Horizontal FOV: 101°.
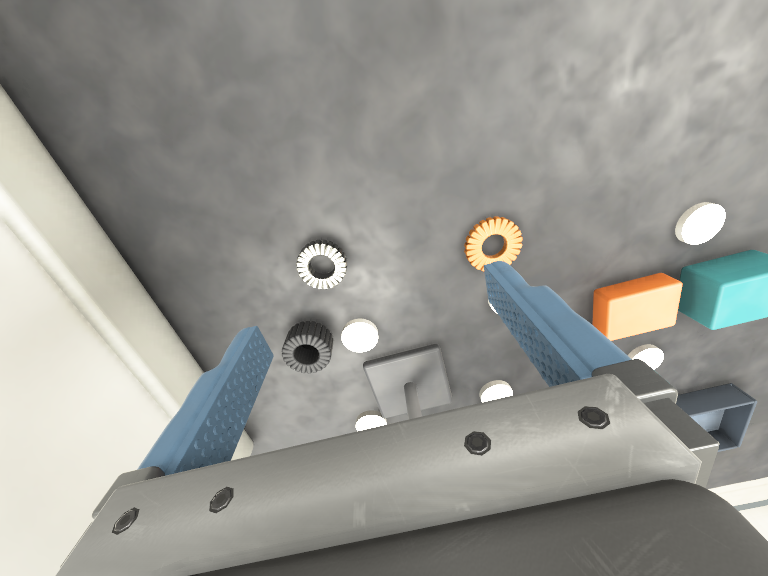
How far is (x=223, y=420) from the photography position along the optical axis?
11.2cm

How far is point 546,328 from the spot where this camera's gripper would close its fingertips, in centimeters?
7.9

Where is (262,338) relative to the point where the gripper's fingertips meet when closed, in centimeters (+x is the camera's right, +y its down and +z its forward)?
(-5.4, 1.3, 0.1)

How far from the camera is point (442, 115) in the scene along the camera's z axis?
28.3 cm

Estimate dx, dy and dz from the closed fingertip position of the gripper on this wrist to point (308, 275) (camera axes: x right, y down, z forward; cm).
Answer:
(-7.3, -2.5, 17.6)

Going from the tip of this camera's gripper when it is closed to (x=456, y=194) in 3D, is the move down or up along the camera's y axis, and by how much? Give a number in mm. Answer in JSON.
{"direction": "up", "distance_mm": 105}

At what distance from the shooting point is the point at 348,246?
0.334 m

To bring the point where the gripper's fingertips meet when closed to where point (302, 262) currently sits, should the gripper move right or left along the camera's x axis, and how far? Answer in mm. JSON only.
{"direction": "left", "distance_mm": 78}

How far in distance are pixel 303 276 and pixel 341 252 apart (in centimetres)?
4.8

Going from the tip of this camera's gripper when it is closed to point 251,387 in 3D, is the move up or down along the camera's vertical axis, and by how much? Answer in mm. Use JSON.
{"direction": "down", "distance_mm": 31}

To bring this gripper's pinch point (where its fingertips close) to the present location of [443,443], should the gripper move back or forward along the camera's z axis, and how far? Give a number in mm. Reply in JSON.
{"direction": "back", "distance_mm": 95}

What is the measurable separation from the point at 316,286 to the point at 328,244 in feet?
0.160

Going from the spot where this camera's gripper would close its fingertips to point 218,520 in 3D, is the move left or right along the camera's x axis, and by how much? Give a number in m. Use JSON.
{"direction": "left", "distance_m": 0.025}

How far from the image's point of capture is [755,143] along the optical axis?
1.010 ft

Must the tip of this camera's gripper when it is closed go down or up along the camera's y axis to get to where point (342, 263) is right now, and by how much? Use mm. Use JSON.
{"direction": "up", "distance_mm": 37}

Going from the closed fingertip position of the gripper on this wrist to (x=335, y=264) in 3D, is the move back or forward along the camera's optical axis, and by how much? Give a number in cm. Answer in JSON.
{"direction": "forward", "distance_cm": 17.2}

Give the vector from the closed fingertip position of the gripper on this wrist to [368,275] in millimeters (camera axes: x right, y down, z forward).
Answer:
(-12, -26, 197)

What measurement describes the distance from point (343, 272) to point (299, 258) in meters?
0.047

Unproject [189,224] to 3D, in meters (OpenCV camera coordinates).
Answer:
(-0.194, -0.063, 0.316)

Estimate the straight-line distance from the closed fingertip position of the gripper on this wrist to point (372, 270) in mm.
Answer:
197
